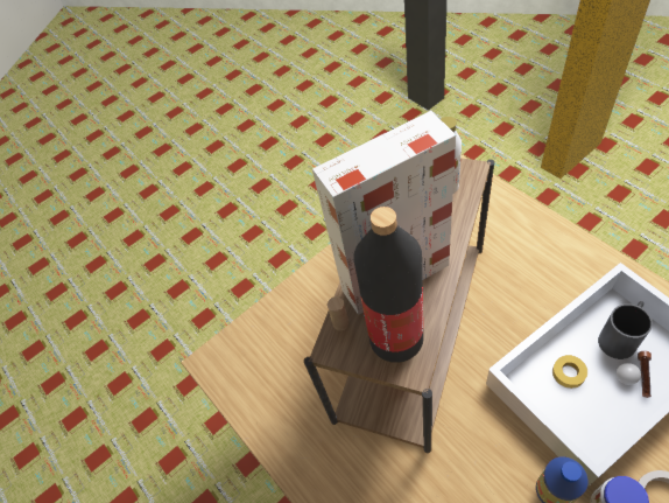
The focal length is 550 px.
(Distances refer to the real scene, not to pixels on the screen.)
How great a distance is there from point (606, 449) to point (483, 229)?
1.678 feet

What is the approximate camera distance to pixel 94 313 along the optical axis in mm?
2259

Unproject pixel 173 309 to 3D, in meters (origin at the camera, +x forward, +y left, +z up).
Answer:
(2.213, 0.653, -0.237)

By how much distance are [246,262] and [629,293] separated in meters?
1.509

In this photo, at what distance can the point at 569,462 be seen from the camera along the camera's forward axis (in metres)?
0.889

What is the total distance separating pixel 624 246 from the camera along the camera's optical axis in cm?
208.7

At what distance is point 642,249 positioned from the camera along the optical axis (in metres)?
2.069

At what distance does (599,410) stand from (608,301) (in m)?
0.254

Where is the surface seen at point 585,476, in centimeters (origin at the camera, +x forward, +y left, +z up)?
(90.7, -42.2, -37.9)

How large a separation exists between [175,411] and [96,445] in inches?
11.66

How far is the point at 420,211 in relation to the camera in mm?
802

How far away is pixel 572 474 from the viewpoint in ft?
2.879

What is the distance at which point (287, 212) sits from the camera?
95.60 inches

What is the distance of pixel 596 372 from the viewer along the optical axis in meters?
1.109
